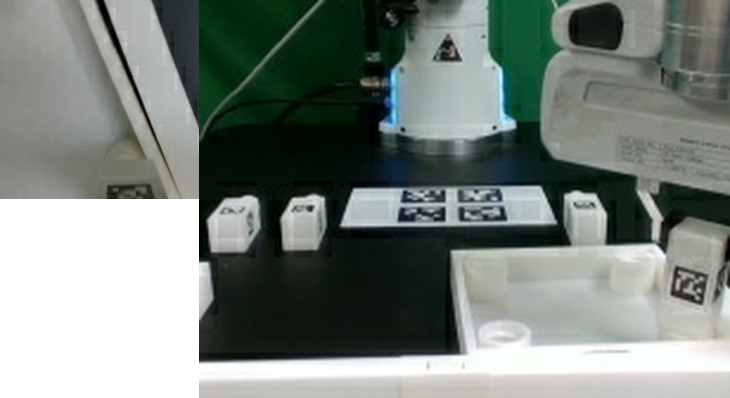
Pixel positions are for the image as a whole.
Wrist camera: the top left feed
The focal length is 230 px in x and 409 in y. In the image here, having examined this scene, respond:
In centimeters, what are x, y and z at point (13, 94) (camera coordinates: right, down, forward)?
(-5.6, -0.2, 15.9)

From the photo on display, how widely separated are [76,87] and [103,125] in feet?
0.07

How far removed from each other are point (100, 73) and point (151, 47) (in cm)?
4.1

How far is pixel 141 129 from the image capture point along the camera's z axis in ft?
0.41

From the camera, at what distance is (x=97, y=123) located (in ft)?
0.50

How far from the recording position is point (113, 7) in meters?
0.12

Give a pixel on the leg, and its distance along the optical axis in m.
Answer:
[126, 151], 0.119 m

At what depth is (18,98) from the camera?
15.9 centimetres

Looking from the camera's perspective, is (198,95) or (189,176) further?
(198,95)

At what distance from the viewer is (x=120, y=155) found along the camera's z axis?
0.12 metres

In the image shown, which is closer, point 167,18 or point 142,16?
point 142,16

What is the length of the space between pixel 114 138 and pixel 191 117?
51 millimetres

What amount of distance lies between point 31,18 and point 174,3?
0.09 metres

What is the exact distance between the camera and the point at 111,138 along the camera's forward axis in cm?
15.1

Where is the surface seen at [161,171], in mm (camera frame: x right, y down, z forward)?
(34, 23, 125)

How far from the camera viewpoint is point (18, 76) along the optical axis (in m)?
0.16

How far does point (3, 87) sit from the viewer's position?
0.16 metres
